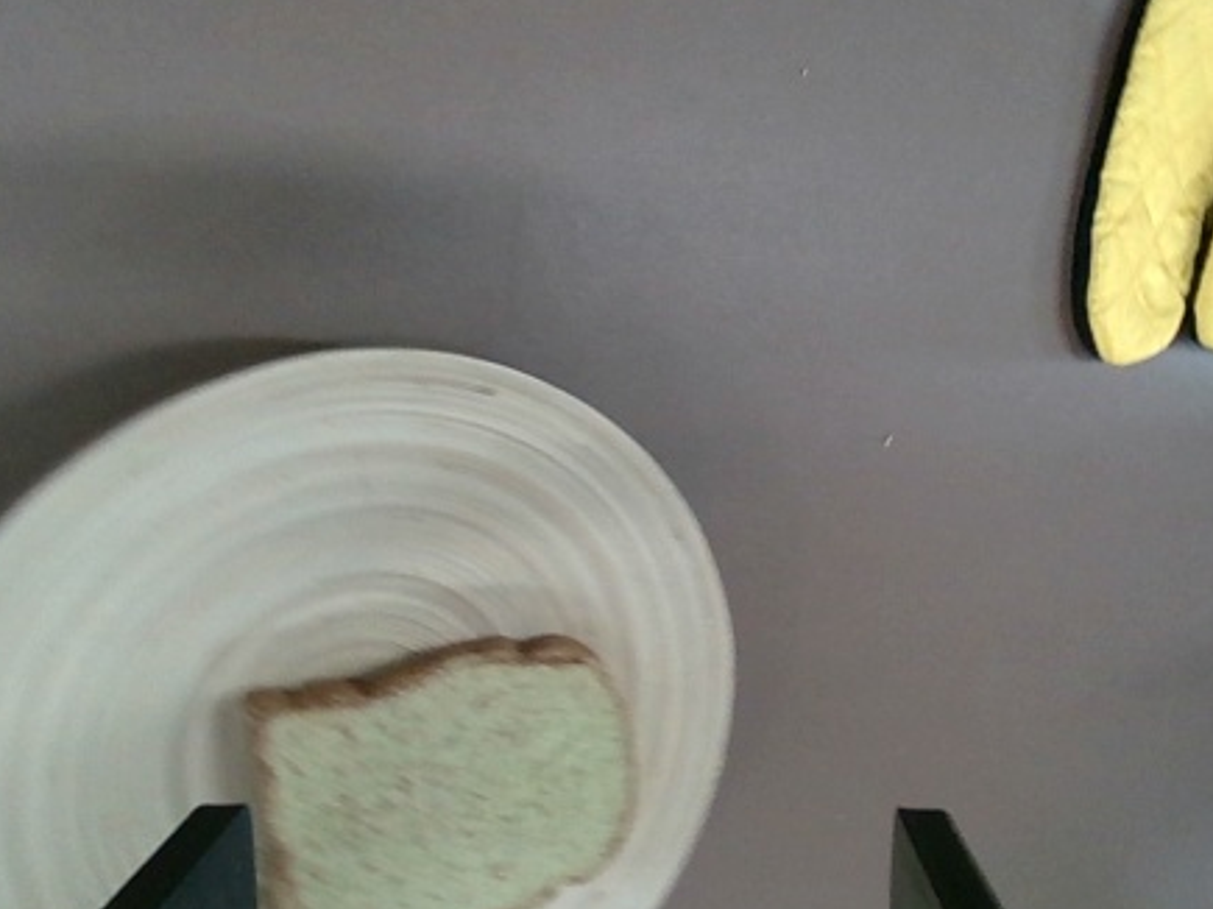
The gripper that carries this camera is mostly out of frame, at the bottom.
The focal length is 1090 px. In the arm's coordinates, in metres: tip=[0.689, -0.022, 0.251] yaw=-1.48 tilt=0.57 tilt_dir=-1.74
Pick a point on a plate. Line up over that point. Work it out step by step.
Plate: pixel (319, 514)
Where the gripper would land: (247, 531)
Offset right in the image ≈ 0.024 m
Offset up in the image ≈ 0.001 m
Image right, in the arm's axes = (cos(yaw), sin(yaw)) = (cos(-1.48), sin(-1.48)) = (0.091, -0.996)
Image up, in the arm's axes = (-sin(yaw), cos(yaw)) = (0.996, 0.091)
Move = offset right × image right + offset up × image up = 0.024 × (0.091, -0.996) + 0.001 × (0.996, 0.091) = (0.003, -0.024) m
Target = tip + move = (0.689, -0.022) + (0.003, -0.024) = (0.692, -0.046) m
Distance to move = √(0.003² + (-0.024)²) = 0.024 m
Lined up to begin with (within 0.02 m)? 0.024 ≥ 0.02, so no
